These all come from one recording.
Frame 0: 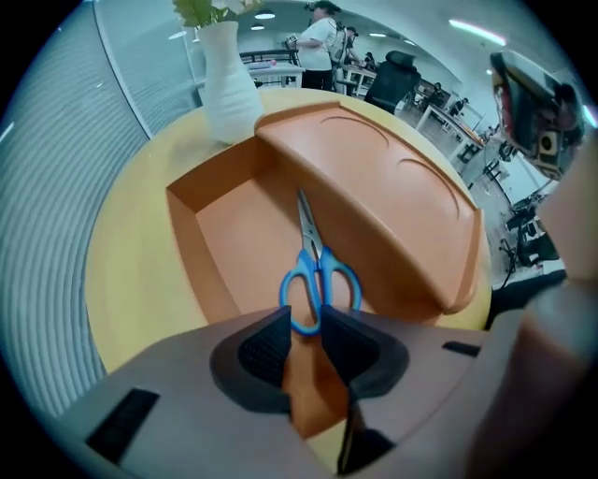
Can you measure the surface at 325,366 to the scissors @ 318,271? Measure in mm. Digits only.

90

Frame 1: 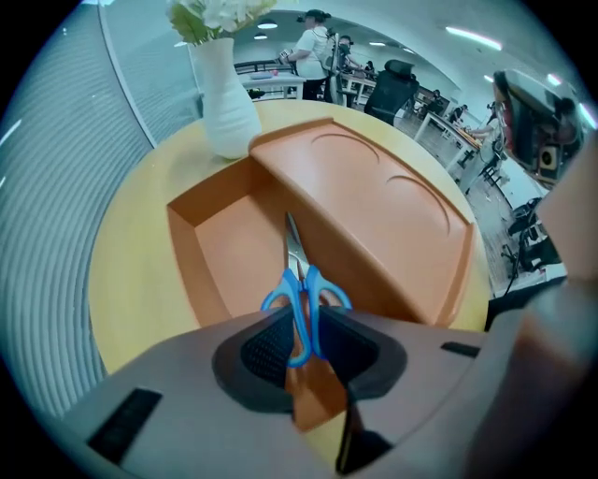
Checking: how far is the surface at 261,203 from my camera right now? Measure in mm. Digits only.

181

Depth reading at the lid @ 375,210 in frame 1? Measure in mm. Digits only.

110

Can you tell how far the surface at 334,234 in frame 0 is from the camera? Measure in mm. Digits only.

143

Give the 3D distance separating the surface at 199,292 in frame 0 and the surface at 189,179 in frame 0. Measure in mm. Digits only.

118

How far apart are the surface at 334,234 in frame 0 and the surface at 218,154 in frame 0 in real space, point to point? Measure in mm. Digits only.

148

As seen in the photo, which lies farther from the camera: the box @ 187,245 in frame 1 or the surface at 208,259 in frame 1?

surface at 208,259 in frame 1

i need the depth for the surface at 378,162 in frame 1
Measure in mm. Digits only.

140

